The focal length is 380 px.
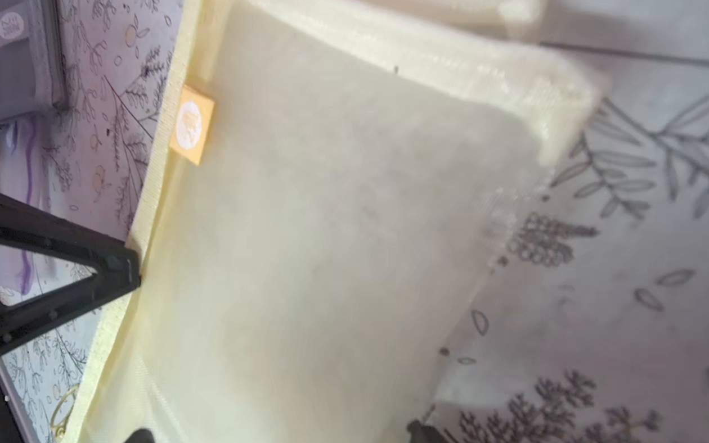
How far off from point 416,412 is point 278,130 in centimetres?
8.4

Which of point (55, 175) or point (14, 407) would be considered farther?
point (14, 407)

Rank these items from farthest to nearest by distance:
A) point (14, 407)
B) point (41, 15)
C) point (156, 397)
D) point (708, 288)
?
point (14, 407)
point (41, 15)
point (156, 397)
point (708, 288)

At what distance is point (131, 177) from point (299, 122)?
98 mm

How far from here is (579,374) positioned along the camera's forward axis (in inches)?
3.49

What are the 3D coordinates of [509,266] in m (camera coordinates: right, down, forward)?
(0.034, 0.010, 0.094)

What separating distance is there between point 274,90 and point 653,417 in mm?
114

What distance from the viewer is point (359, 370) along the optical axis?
10.8 cm

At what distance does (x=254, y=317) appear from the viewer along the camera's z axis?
4.79 inches

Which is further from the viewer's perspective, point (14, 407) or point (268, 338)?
point (14, 407)

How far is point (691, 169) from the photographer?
8.2cm

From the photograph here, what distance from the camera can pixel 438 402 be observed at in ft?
0.33

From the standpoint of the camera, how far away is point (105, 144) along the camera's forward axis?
0.17 metres

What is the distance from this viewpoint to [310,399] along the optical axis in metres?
0.11

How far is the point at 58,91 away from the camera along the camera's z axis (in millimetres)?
181

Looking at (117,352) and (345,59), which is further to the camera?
(117,352)

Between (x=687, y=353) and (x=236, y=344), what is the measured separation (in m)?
0.11

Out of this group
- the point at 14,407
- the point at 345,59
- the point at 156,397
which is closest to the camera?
the point at 345,59

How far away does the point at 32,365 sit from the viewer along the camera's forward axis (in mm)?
216

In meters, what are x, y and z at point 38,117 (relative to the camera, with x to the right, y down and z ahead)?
(-0.196, -0.061, 0.203)

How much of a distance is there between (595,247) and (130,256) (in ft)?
0.48

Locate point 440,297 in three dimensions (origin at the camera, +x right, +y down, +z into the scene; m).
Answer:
(0.020, 0.018, 0.100)

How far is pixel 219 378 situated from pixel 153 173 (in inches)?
3.19
